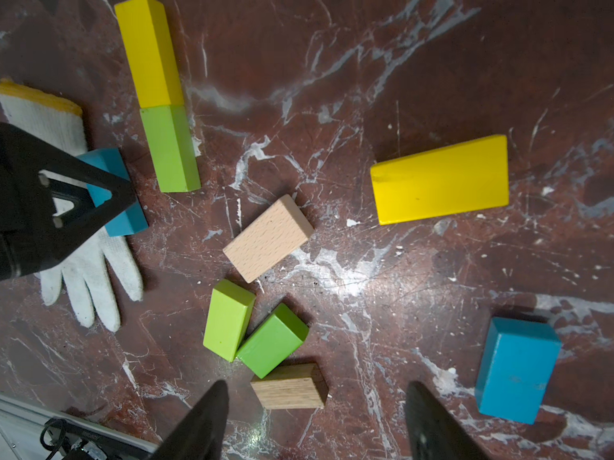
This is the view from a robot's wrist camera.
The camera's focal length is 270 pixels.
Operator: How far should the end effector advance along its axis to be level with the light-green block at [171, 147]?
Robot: approximately 114 mm
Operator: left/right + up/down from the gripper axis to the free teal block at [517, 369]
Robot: 114 mm to the right and 42 mm down
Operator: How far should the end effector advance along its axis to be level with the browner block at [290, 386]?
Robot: approximately 78 mm
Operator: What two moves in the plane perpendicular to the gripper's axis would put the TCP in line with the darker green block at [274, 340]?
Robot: 32 mm to the left and 64 mm down
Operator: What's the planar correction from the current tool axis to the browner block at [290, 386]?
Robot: 21 mm to the left and 105 mm down
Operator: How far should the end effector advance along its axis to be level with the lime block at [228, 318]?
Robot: approximately 95 mm
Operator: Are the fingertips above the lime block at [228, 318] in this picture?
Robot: no
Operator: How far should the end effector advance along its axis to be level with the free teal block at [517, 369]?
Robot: approximately 44 mm
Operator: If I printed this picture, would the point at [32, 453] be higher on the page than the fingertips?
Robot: no
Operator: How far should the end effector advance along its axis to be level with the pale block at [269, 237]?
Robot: approximately 90 mm
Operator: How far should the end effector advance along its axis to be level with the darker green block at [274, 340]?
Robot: approximately 84 mm
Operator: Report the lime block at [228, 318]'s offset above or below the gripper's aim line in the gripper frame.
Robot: 55 mm down
